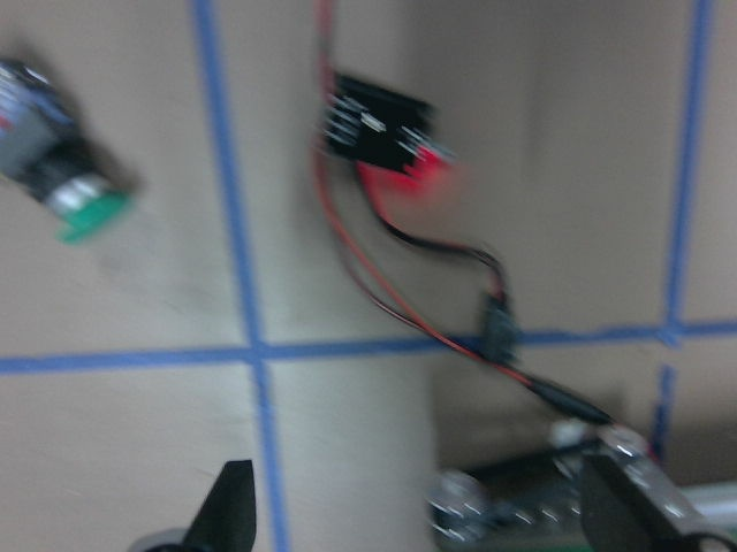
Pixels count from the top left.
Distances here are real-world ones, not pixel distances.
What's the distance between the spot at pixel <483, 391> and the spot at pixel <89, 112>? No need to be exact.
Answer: 0.26 meters
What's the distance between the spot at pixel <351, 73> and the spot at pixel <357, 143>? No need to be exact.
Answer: 0.04 meters
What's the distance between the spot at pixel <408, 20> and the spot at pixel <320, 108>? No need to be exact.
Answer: 0.06 meters
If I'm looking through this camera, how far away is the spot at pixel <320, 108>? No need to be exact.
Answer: 0.27 meters
